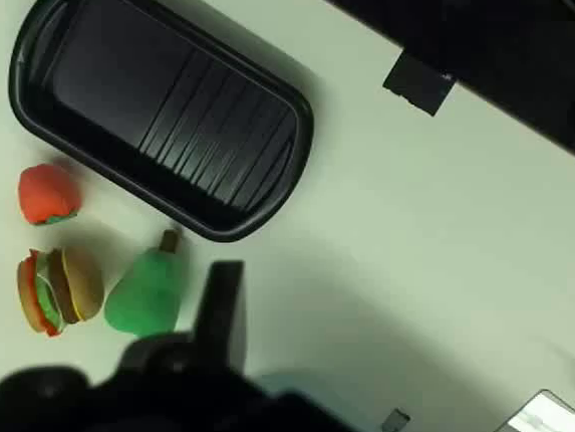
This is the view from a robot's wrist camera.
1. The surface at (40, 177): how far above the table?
3 cm
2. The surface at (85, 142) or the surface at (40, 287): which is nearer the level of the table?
the surface at (85, 142)
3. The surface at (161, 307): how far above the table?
6 cm
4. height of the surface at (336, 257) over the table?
0 cm
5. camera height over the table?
62 cm
